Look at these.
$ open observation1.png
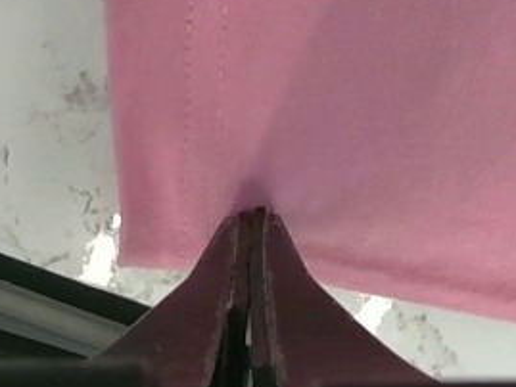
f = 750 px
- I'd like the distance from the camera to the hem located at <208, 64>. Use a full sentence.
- The picture puts the hem located at <208, 64> at a depth of 13.4 cm.
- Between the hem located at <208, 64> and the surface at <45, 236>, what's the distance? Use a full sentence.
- From the hem located at <208, 64> to the surface at <45, 236> it is 5.9 cm.
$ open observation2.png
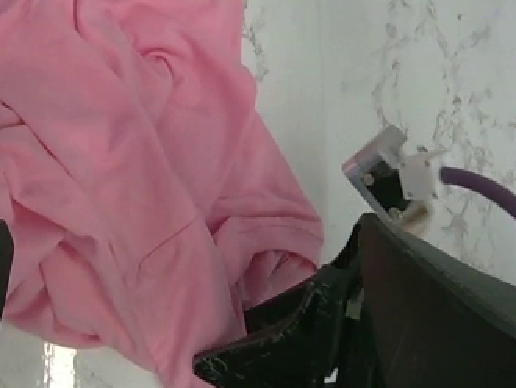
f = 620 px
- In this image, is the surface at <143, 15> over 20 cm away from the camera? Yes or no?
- yes
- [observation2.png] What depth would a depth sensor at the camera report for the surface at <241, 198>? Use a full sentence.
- The camera is separated from the surface at <241, 198> by 42.7 cm.
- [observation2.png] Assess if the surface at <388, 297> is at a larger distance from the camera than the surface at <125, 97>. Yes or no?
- no
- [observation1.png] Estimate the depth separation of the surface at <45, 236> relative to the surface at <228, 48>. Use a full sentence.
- The front-to-back separation from the surface at <228, 48> back to the surface at <45, 236> is 3.4 cm.
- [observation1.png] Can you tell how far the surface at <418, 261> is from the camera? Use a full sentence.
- The distance from the camera to the surface at <418, 261> is 15.1 cm.
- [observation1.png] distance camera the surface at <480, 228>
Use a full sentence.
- The camera sees the surface at <480, 228> at a depth of 14.5 cm.
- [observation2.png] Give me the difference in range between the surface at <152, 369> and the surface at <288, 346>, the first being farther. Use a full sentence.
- Relative to the camera, the surface at <152, 369> is deeper than the surface at <288, 346> by 5.1 cm.
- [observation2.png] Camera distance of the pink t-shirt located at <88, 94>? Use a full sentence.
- The camera sees the pink t-shirt located at <88, 94> at a depth of 31.9 cm.
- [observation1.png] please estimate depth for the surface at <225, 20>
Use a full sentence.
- The surface at <225, 20> sits 12.8 cm from the camera.
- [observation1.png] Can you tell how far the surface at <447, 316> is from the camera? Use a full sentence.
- The estimated depth of the surface at <447, 316> from the camera is 16.0 cm.
